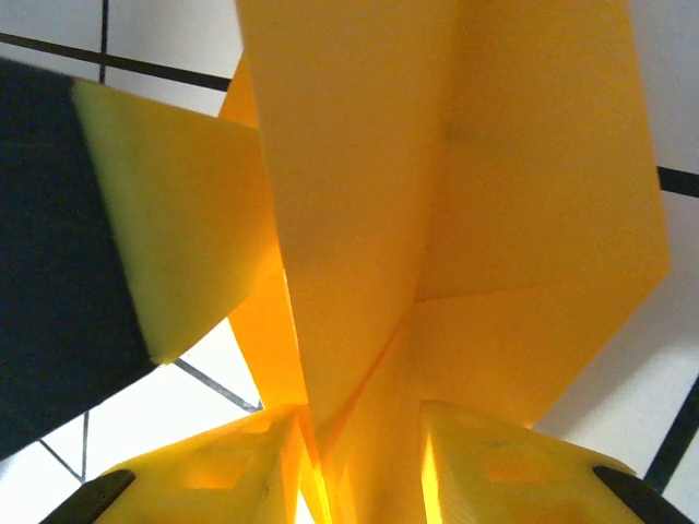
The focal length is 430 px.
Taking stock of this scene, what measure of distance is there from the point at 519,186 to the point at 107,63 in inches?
6.00

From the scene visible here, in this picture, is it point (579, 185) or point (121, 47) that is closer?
point (579, 185)

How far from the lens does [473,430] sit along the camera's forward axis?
75mm

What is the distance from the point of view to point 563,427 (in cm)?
9.6

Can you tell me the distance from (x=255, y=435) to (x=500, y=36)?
0.297 ft

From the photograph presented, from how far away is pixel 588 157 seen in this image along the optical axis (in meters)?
0.08

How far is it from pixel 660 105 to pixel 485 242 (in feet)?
0.13

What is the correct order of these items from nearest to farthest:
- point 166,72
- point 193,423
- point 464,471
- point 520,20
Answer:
point 464,471 < point 520,20 < point 166,72 < point 193,423

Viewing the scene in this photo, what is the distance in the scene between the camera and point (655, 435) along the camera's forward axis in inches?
3.41

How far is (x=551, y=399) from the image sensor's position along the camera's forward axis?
0.310 ft

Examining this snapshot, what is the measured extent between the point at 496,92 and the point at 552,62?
0.01 meters

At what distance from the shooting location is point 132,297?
5.1 centimetres

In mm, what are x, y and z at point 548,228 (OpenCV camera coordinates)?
(42, -8, 89)

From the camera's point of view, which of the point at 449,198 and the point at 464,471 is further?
the point at 449,198

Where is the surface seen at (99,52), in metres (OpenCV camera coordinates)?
(-0.092, -0.079, 0.158)

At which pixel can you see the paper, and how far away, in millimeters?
[437,164], 97 millimeters

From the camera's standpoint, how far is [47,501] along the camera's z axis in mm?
243

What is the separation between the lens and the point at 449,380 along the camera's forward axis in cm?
10.6
